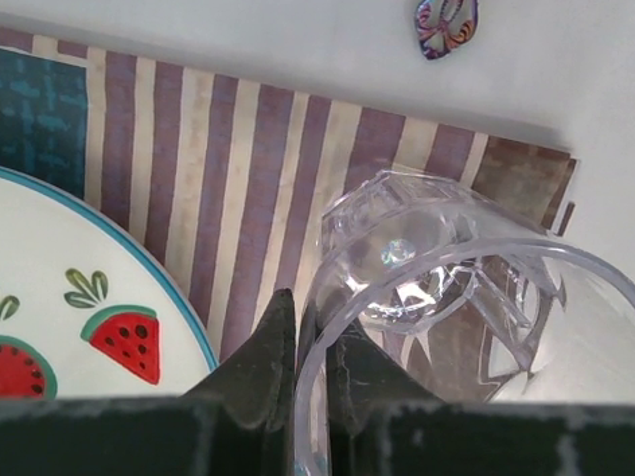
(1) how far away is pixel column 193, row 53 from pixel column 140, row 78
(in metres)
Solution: 0.021 m.
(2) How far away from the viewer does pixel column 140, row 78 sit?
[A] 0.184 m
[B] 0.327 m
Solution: A
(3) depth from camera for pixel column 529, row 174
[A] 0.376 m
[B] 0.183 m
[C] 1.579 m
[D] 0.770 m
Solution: B
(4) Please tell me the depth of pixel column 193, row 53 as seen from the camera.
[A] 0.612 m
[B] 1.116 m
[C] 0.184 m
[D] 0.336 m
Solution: C
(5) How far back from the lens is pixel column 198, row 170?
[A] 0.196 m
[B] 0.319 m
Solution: A
